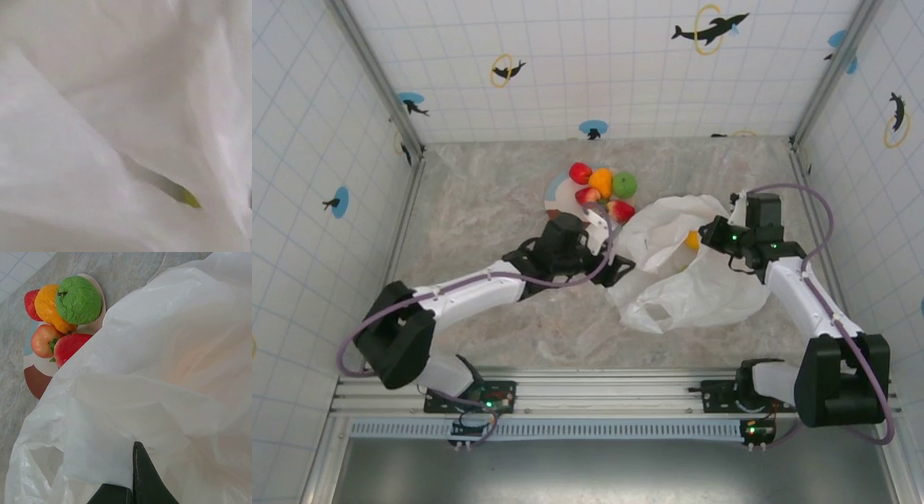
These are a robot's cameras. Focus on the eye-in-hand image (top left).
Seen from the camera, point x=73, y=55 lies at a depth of 0.200 meters.
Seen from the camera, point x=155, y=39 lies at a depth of 0.192 meters.
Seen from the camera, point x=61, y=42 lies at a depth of 0.200 meters.
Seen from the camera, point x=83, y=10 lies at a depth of 0.196 meters.
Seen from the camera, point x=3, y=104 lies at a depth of 0.153 meters.
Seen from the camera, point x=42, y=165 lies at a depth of 0.150 meters.
